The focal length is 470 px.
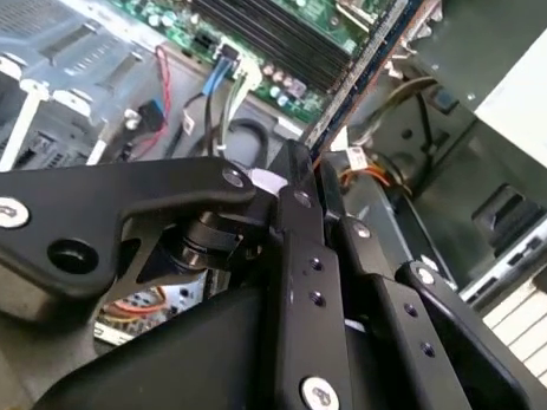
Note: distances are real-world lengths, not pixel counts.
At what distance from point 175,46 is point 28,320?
1.083 feet

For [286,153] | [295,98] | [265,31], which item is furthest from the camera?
[295,98]

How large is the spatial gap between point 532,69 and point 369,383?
0.215 meters

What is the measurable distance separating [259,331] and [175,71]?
1.085ft

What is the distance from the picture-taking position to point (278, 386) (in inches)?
2.48

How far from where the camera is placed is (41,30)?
0.283m

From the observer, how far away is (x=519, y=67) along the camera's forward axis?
231 mm

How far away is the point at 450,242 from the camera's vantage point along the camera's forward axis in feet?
1.132

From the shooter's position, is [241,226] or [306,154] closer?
[241,226]

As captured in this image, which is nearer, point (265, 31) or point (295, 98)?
point (265, 31)

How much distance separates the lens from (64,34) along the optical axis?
29.6 centimetres

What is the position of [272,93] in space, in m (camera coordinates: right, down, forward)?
(-0.001, -0.089, 0.370)

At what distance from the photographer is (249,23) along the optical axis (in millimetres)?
344

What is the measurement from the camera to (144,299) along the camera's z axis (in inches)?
13.29

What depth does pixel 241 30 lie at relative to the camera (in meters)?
0.347

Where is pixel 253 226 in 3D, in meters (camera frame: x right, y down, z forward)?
(-0.005, 0.005, 0.107)

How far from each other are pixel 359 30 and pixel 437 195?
15.5 centimetres

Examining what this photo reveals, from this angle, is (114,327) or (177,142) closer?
(114,327)

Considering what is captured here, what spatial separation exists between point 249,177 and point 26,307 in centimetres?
6.8

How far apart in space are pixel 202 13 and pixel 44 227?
0.308 metres

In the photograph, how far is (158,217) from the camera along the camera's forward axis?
9.0 cm

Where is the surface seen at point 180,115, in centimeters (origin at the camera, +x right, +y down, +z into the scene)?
(-7.8, -7.5, 39.0)

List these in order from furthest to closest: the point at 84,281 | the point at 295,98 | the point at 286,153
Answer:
the point at 295,98
the point at 286,153
the point at 84,281
